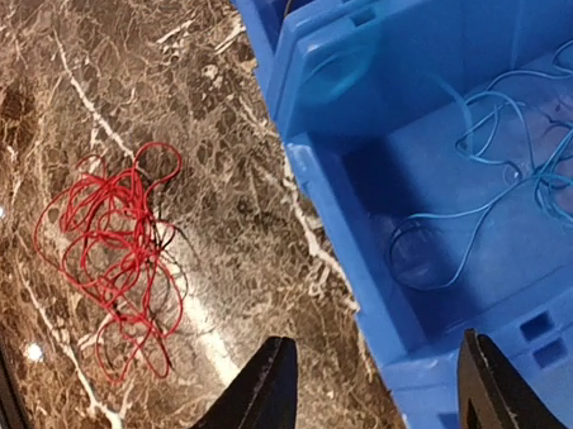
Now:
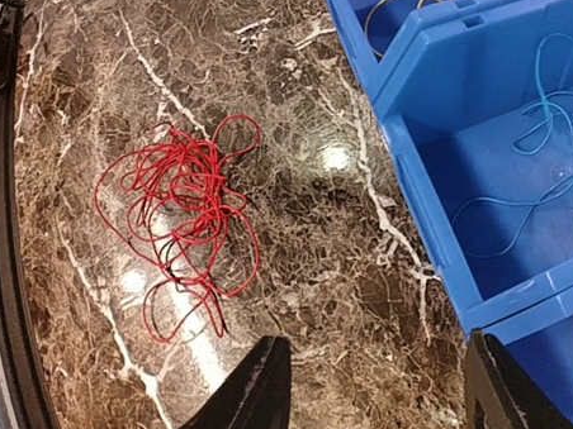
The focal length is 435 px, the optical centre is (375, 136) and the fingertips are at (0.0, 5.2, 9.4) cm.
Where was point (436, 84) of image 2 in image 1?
[338, 93]
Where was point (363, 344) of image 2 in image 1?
[302, 381]
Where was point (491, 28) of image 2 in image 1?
[389, 21]
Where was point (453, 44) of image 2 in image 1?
[341, 49]
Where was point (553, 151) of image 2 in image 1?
[505, 147]
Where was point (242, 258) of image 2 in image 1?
[177, 293]
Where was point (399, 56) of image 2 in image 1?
[285, 70]
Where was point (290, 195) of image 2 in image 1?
[217, 222]
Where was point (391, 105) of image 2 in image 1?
[289, 125]
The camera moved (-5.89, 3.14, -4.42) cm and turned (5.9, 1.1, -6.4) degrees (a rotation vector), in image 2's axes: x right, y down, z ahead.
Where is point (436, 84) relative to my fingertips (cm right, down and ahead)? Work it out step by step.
Same point in image 1: (338, 93)
Lens distortion: small
With the camera's turn undone = (338, 93) rotated by (-5.9, -1.1, 6.4) degrees = (332, 134)
Disparity in x = 332 - 436 = -104 px
Pixels from centre = 332 - 375 = -43 px
Depth = (focal length * move right - pixels from centre * move ahead) / disparity = (435 * (-5.89) - (-43) * (-4.42)) / (-104) = (-2562.15 - 190.06) / (-104) = -2752.21 / (-104) = 26.5 cm
Right of the camera = (x - centre x) * depth / focal length = (436 - 375) * 26.5 / 435 = 3.7 cm
Down from the camera = (y - centre y) * depth / focal length = (84 - 136) * 26.5 / 435 = -3.2 cm
From the fingertips = (right, down, depth) - fingertips = (3.7, -3.2, 26.5) - (0.0, 5.2, 9.4) = (3.7, -8.4, 17.1) cm
Between the fingers? no
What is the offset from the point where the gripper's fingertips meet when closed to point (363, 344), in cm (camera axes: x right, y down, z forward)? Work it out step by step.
Same point in image 1: (302, 381)
Lens distortion: too large to triangulate
Depth by eye ≈ 26.2 cm
Right of the camera ≈ -0.8 cm
Down from the camera ≈ 13.6 cm
From the fingertips = (right, down, depth) - fingertips = (-0.8, 13.6, 26.2) - (0.0, 5.2, 9.4) = (-0.8, 8.4, 16.8) cm
Between the fingers? no
